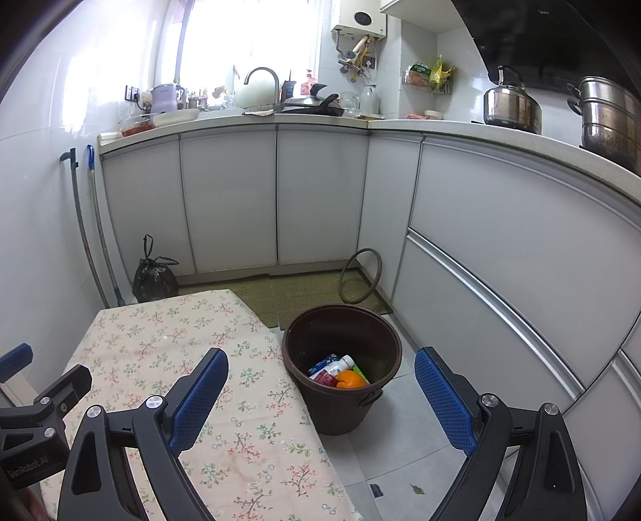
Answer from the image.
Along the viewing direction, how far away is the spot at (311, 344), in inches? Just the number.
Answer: 25.1
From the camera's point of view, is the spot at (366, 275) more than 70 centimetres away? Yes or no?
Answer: Yes.
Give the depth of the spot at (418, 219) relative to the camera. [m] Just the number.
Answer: 0.737
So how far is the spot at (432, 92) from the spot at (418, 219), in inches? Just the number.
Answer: 40.4
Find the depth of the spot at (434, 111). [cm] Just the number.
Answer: 112.8
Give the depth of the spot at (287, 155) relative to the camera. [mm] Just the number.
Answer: 914
